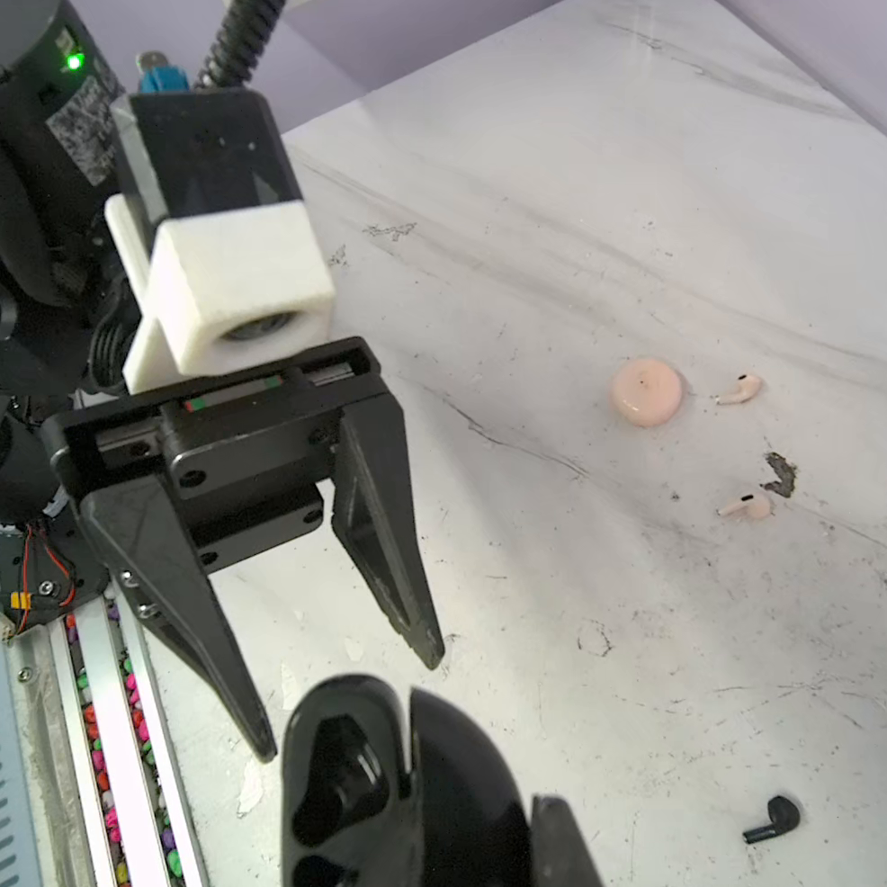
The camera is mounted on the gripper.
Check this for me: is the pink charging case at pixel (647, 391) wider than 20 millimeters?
Yep
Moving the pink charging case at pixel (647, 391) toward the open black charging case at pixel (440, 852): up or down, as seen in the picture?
down
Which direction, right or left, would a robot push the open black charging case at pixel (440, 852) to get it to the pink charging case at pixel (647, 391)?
right
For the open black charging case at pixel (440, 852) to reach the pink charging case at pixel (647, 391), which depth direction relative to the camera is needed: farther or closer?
farther
